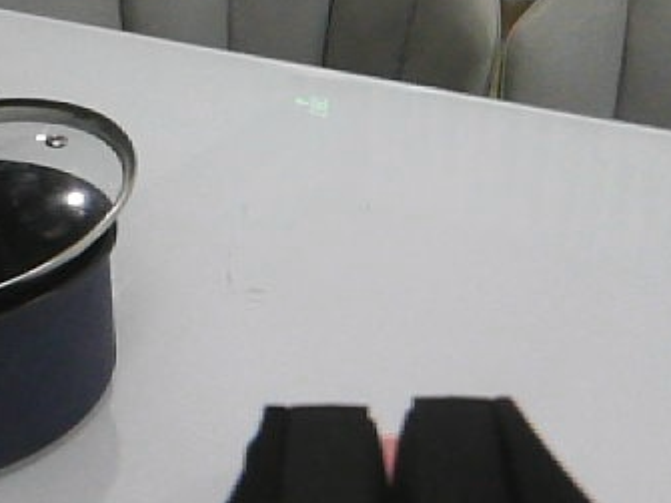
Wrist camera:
Input: Am I right that pixel <183, 121> is closer to the camera than pixel <537, 491>, or not?
Output: no
Input: How far would I have to move to get from pixel <545, 79> to pixel <183, 121> in a straight line, in millimetres? Reply in plain English.
Output: The distance is about 440 mm.
Input: What is the direct line distance between pixel <579, 465> and pixel <143, 477>, in millimetres? Reply in plain English.
Output: roughly 204 mm
Input: camera to pixel <143, 477> distance pls
Answer in millimetres. Reply in plain English.
Output: About 455 mm.
Input: At what distance from the camera does pixel <579, 465> appear, in millimetres? Reply in plain English.
Output: 472 mm or so.
Input: From this vantage point, how far off is pixel <661, 365>, in millimetres? Reply in plain English.
Output: Its depth is about 547 mm.
Input: Please tell me the depth of pixel <545, 79> as seen from the camera. Answer in millimetres. Reply in plain English.
Output: I'd estimate 1074 mm.
